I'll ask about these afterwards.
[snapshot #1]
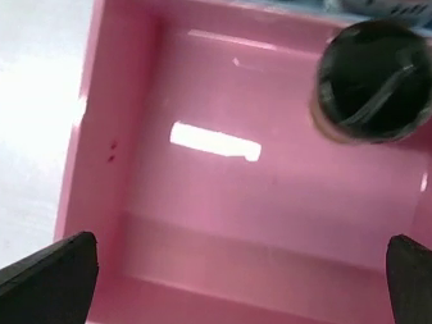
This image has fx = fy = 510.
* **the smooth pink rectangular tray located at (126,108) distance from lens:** 25.9 cm
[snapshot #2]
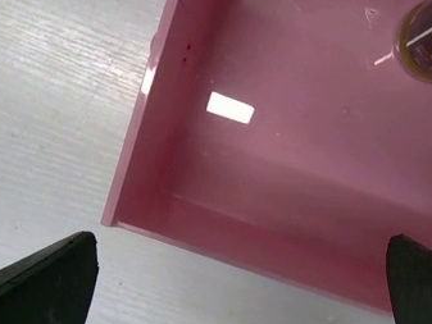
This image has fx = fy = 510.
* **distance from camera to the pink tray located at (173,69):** 21.4 cm
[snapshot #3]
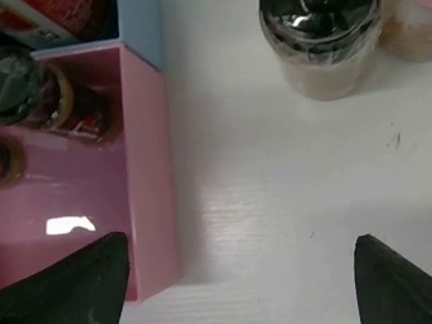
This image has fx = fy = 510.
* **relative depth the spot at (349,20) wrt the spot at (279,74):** -11.8 cm
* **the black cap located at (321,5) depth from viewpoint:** 22.5 cm
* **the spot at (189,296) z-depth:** 34.6 cm
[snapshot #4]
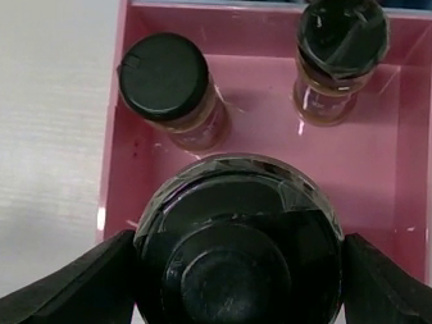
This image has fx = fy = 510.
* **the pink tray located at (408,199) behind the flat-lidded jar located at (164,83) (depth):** 5.0 cm
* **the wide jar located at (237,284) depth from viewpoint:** 11.3 cm
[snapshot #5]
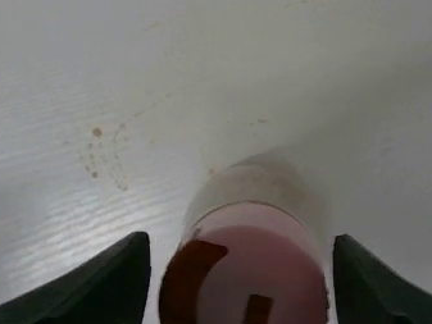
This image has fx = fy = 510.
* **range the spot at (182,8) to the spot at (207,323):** 15.5 cm
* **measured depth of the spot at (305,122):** 23.6 cm
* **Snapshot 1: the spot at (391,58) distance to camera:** 16.0 cm
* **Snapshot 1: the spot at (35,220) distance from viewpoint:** 29.9 cm
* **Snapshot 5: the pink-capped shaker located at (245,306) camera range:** 13.2 cm
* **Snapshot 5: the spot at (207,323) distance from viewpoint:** 13.3 cm
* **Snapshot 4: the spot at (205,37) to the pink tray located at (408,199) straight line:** 15.3 cm
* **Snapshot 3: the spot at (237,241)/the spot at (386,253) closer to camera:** the spot at (386,253)
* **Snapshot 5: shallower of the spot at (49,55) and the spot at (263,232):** the spot at (263,232)
